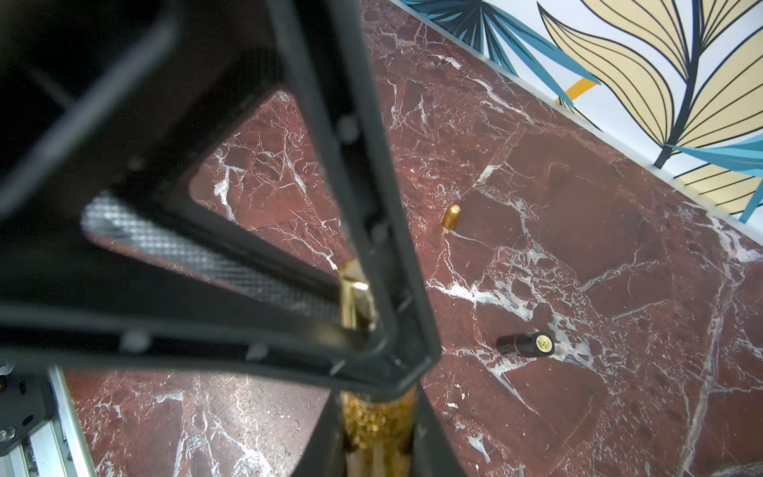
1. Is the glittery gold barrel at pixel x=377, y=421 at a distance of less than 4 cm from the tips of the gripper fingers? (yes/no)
Yes
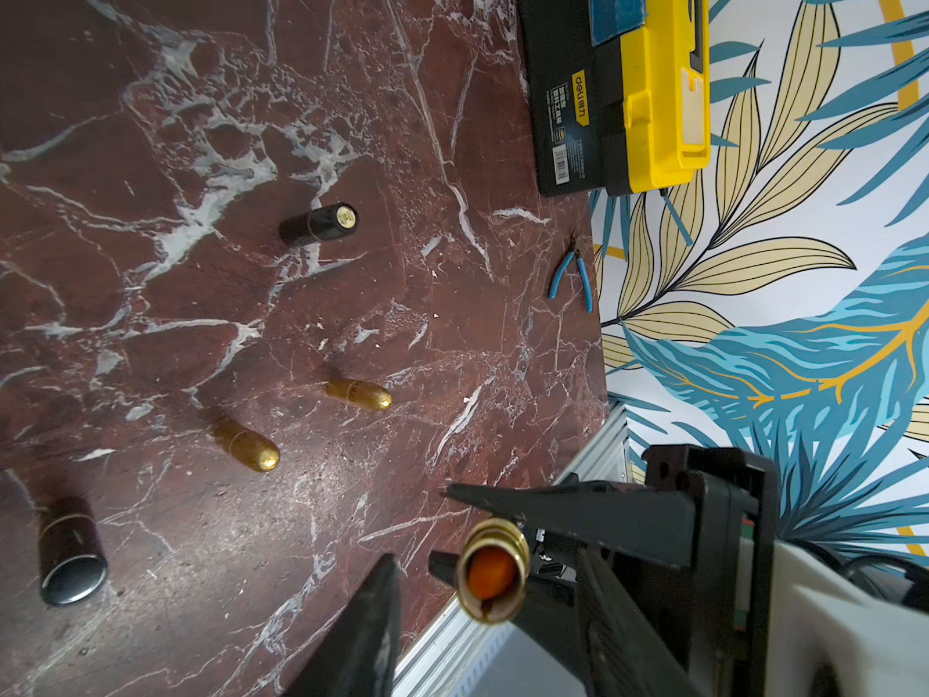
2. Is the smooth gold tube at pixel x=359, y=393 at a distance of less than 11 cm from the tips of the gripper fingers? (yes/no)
No
